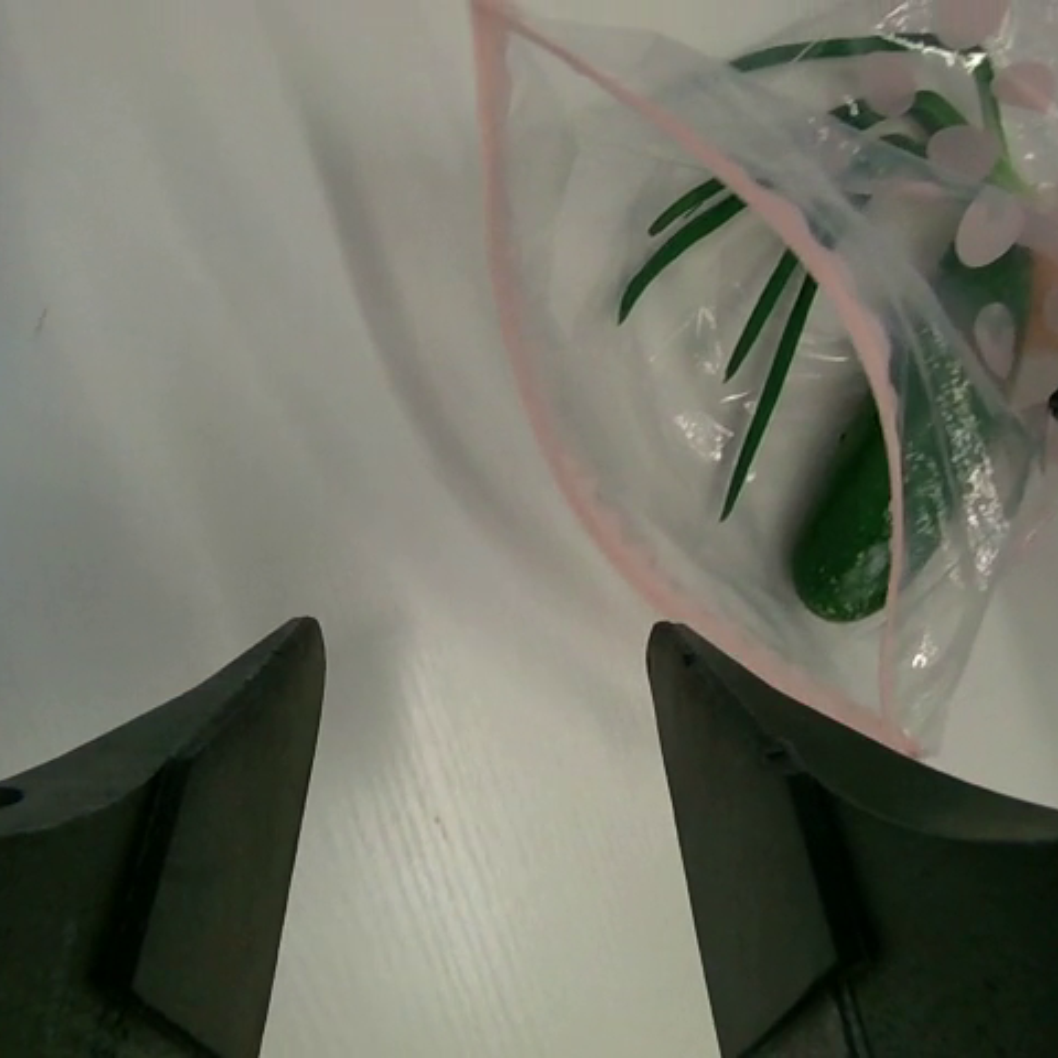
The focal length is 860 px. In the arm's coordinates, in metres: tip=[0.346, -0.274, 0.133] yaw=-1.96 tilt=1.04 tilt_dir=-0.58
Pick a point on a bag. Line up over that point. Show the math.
Bag: at (781, 252)
Spot straight below the gripper: (374, 653)
Offset right in the image ~ 0.147 m
Offset up in the image ~ 0.152 m
Image right, in the arm's axes = (cos(yaw), sin(yaw)) = (cos(-1.96), sin(-1.96)) = (-0.379, -0.925)
Image up, in the arm's axes = (-sin(yaw), cos(yaw)) = (0.925, -0.379)
Move = offset right * image right + offset up * image up = 0.147 * (-0.379, -0.925) + 0.152 * (0.925, -0.379) = (0.085, -0.194) m
Goal = tip + move = (0.346, -0.274) + (0.085, -0.194) = (0.431, -0.468) m
Distance to move = sqrt(0.085**2 + (-0.194)**2) = 0.212 m
Lined up already (within 0.02 m)? 0.212 >= 0.02, so no
